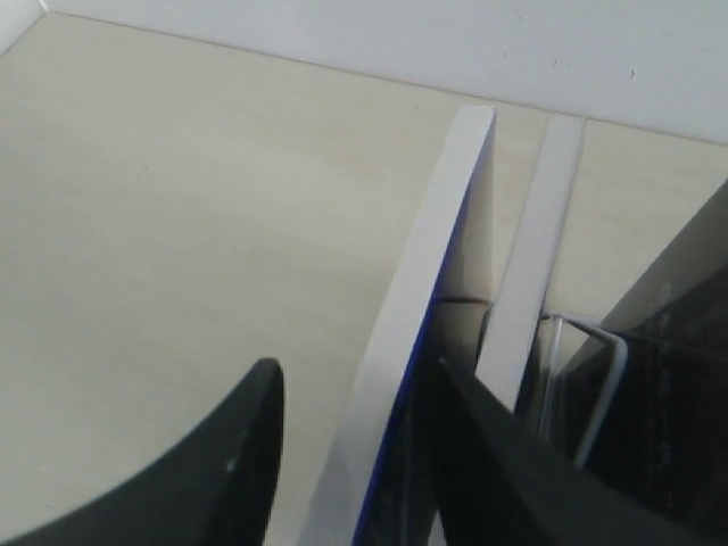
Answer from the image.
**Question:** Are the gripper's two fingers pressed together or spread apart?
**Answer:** Spread apart.

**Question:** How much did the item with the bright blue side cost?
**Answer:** Can't tell from the photo.

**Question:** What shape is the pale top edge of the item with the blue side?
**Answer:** A long, narrow strip.

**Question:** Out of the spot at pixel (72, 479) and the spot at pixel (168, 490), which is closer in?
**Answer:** The spot at pixel (168, 490)

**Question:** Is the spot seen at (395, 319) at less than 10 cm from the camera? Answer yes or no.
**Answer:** No

